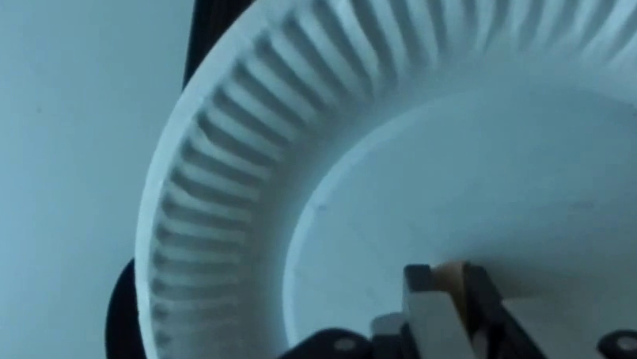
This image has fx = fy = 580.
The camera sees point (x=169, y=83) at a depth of 16.9 centimetres.
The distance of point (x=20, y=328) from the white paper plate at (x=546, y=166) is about 18.3 centimetres.
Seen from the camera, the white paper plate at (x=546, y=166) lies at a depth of 15.3 centimetres.
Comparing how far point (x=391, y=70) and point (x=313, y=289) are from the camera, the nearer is point (x=391, y=70).
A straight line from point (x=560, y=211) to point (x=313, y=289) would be 7.5 centimetres long.
